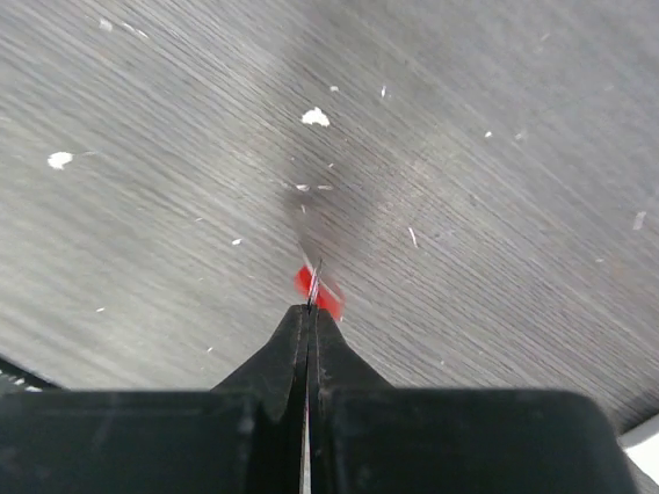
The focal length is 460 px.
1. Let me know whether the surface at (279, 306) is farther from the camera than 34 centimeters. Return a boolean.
False
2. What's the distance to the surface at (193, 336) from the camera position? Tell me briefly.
Looks like 21.9 centimeters.
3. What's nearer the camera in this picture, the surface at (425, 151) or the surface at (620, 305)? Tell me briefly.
The surface at (425, 151).
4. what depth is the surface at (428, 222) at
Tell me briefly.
19.6 centimeters, roughly.
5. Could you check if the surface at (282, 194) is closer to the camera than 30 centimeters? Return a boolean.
True
